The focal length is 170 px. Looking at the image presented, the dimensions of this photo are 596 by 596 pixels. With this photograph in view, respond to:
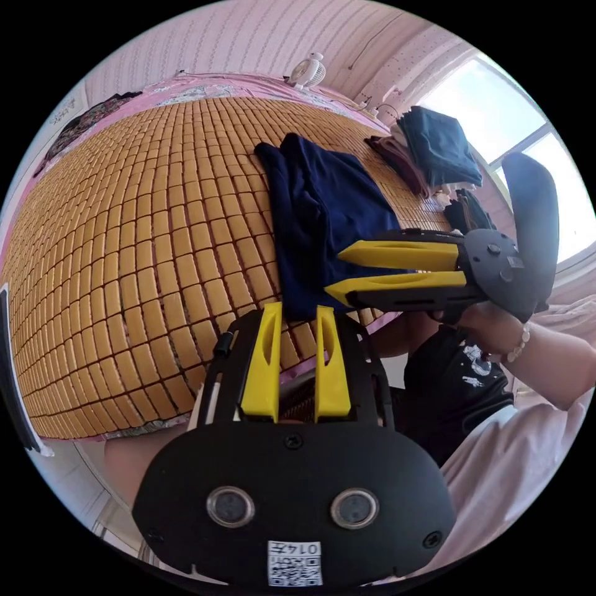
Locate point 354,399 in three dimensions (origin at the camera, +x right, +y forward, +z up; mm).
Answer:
(21, 63, -38)

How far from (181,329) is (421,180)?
638 mm

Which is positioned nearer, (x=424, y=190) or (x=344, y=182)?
(x=344, y=182)

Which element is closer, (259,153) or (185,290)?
(185,290)

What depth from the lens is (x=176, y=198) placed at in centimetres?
16.0

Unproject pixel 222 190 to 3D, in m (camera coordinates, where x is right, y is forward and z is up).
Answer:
(-0.103, 0.187, 0.149)

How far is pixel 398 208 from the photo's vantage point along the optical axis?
330 millimetres

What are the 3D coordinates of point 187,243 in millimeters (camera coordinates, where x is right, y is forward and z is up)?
(-122, 157, 65)

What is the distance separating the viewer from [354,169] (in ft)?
0.931

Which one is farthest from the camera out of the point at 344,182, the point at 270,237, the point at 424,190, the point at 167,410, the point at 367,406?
the point at 424,190

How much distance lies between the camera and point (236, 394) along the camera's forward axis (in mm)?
63

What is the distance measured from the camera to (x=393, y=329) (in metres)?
0.428

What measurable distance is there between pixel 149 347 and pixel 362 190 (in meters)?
0.387

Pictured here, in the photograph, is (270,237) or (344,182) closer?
(270,237)

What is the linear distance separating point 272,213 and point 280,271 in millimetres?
80

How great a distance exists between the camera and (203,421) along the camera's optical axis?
0.054 meters

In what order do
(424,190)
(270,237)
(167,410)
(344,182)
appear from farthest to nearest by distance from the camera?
(424,190), (344,182), (270,237), (167,410)

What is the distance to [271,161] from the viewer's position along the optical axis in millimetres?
217

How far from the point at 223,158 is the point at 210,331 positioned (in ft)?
0.857

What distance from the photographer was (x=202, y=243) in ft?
0.536

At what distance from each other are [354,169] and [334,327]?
0.348m

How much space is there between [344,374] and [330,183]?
0.299 metres

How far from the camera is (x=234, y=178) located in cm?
19.7
